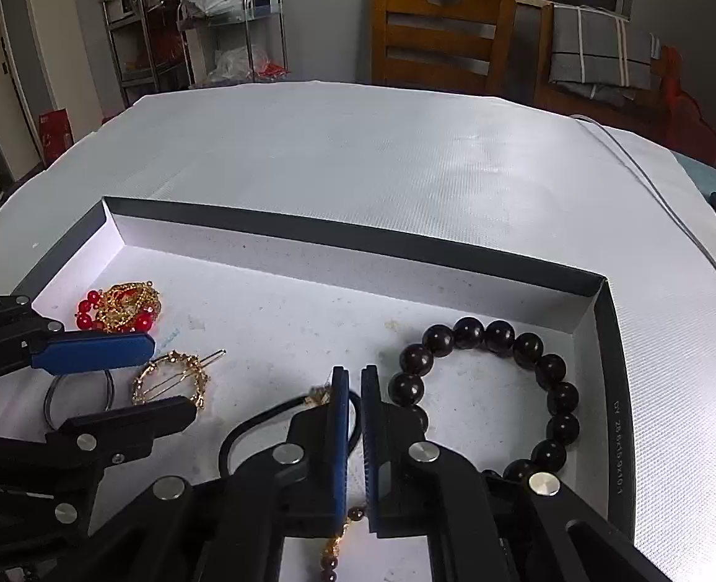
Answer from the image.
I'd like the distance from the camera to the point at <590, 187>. 27.8 cm
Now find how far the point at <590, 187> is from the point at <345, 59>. 105.1 cm
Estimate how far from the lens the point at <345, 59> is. 106.3 cm
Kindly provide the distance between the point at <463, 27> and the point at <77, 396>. 115.3 cm
